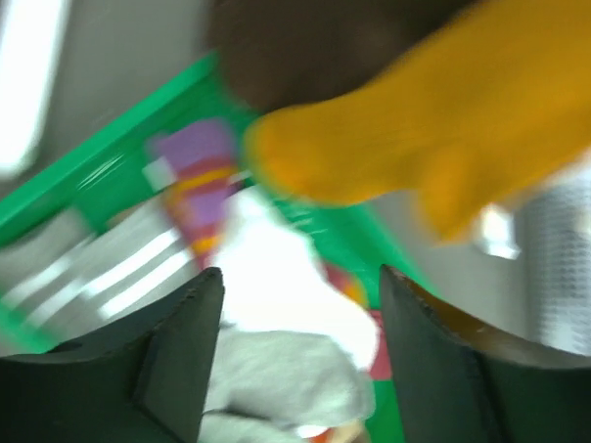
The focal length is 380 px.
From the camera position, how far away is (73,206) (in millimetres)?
278

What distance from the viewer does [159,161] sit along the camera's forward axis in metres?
0.30

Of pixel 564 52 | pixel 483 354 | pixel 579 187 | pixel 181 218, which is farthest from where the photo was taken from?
pixel 579 187

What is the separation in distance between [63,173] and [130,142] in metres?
0.06

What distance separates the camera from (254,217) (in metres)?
0.32

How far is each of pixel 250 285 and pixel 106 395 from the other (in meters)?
0.24

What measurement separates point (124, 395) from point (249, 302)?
23.3 cm

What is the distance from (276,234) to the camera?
0.32 m

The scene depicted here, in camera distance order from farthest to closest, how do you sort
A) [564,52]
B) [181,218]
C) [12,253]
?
[181,218], [12,253], [564,52]

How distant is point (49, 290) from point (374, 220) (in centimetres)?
26.1

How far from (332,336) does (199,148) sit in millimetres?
199

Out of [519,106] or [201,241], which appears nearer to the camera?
[519,106]

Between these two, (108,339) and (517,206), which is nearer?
(108,339)

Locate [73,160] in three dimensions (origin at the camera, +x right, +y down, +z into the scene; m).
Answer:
(-0.137, -0.037, 0.235)

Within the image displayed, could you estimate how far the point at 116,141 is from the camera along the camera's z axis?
25.1 cm

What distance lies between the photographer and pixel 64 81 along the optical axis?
0.957 feet

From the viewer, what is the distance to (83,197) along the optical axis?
28.5 cm

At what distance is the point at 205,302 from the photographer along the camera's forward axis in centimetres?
12.3

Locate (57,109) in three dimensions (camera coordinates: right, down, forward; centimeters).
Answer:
(-18.0, -8.5, 28.8)

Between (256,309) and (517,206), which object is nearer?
(256,309)

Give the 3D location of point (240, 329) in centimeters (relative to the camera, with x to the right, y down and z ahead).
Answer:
(-4.3, 8.5, 29.9)

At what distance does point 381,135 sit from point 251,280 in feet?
0.52

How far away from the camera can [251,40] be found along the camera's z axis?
23.8cm
